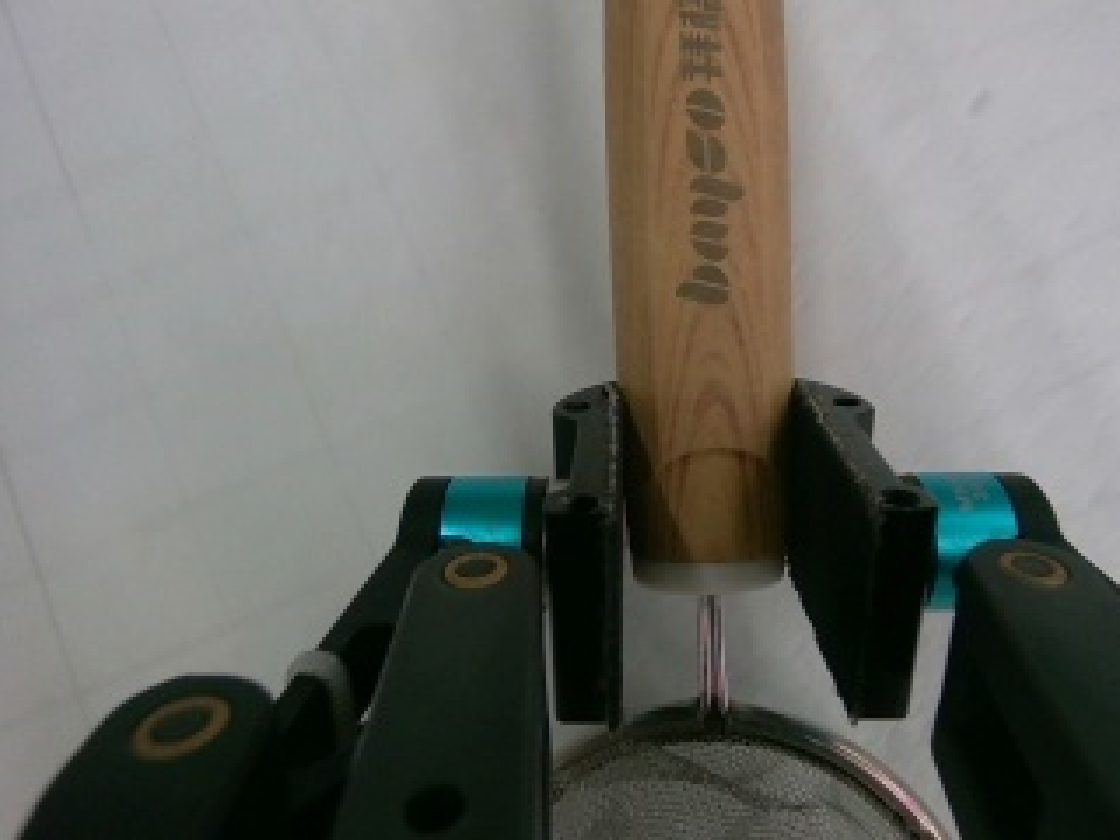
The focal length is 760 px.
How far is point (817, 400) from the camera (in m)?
0.089
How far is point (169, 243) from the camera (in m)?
0.125
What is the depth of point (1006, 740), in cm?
6.2
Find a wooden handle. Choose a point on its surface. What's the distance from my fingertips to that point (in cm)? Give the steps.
Where the fingertips would meet: pixel (687, 463), depth ≈ 11.2 cm
Wooden handle: pixel (694, 50), depth ≈ 9.2 cm
Ahead = object depth − fingertip depth = 9.2 − 11.2 = -2.0 cm
Right of the fingertips ≈ -0.1 cm
Down from the fingertips ≈ -5.1 cm
Straight-line distance = √(ahead² + right² + down²) = √((-2.0)² + (-0.1)² + (-5.1)²) = 5.5 cm
